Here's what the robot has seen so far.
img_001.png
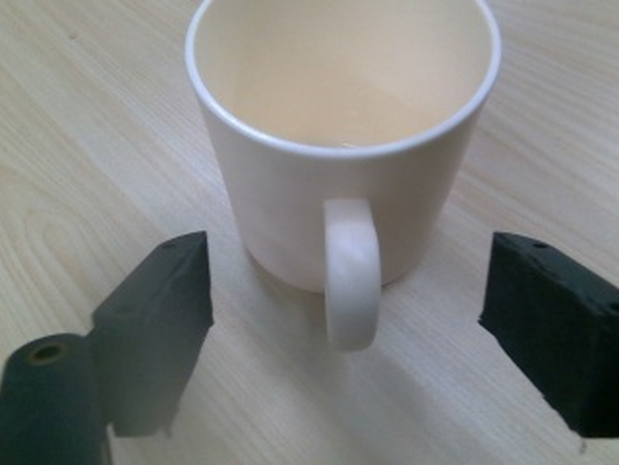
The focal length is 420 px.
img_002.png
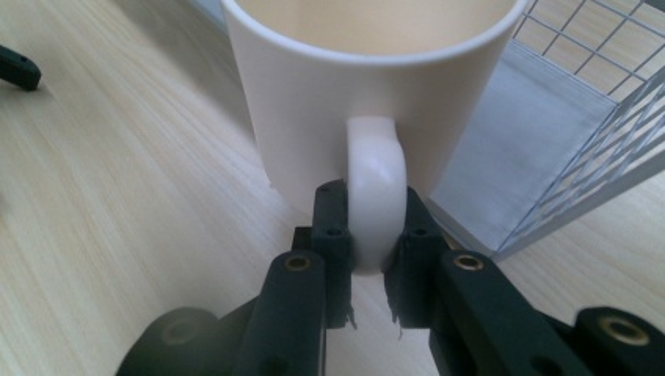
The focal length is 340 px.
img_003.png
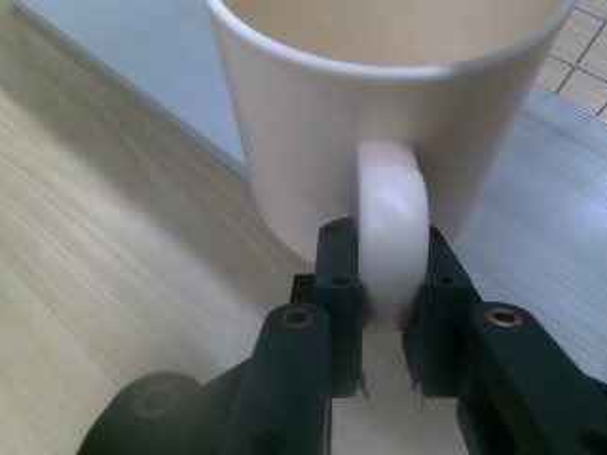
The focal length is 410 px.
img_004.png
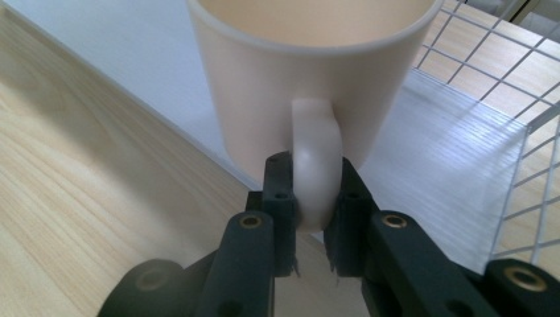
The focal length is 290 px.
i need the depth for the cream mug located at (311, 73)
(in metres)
Around 0.074 m
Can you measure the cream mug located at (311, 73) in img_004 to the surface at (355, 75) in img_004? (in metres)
Around 0.013 m
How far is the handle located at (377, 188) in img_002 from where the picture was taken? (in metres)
Around 0.072 m
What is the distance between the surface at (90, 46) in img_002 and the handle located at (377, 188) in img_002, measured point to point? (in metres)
Around 0.286 m
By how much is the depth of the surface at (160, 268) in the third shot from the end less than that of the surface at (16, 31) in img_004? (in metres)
0.046 m
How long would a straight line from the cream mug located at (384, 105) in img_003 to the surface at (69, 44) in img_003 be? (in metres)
Around 0.261 m
